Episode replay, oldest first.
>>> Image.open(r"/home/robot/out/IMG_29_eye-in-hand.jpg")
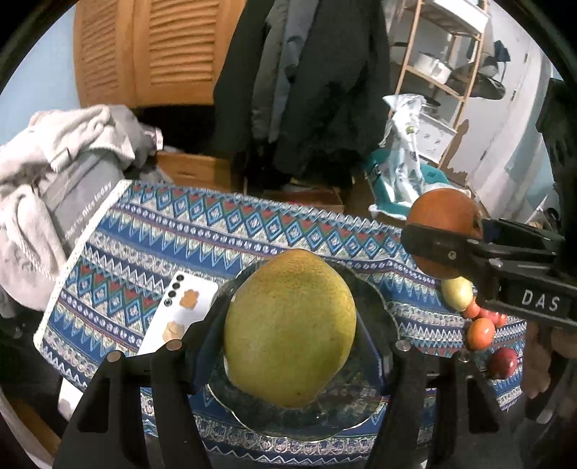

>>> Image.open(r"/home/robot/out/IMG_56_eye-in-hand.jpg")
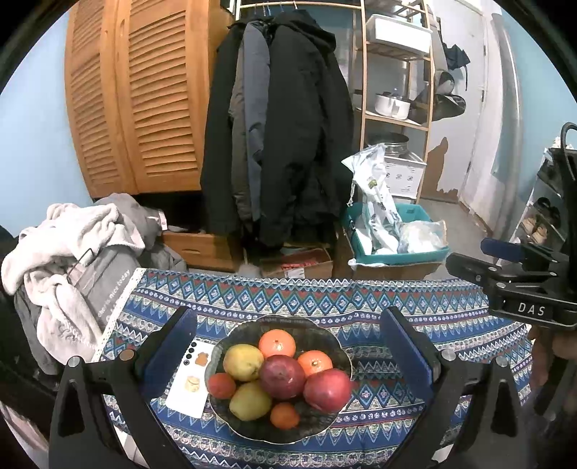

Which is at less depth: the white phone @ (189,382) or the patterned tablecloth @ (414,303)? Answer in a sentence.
Of the patterned tablecloth @ (414,303) and the white phone @ (189,382), the one nearer the lens is the white phone.
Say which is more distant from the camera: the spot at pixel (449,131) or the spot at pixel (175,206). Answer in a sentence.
Of the spot at pixel (449,131) and the spot at pixel (175,206), the more distant from the viewpoint is the spot at pixel (449,131).
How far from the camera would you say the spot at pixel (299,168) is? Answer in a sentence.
From where the picture was taken, the spot at pixel (299,168) is about 56.4 cm away.
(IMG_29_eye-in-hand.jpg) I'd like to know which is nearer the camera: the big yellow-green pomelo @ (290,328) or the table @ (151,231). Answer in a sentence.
In the depth comparison of the big yellow-green pomelo @ (290,328) and the table @ (151,231), the closer one is the big yellow-green pomelo.
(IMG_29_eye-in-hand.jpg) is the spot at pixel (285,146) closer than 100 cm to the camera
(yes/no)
Yes
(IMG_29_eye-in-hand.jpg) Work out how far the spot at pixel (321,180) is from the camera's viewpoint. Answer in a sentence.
The camera sees the spot at pixel (321,180) at a depth of 83.3 cm.
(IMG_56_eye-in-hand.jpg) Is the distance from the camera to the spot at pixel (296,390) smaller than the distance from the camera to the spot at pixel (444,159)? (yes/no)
Yes
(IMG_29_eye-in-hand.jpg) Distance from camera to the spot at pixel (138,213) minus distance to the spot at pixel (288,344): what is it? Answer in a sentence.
The difference in camera distance, the spot at pixel (138,213) minus the spot at pixel (288,344), is 25.8 cm.
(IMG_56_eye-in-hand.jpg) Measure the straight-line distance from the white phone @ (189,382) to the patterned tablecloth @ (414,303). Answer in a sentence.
The distance separating the white phone @ (189,382) and the patterned tablecloth @ (414,303) is roughly 50.8 cm.
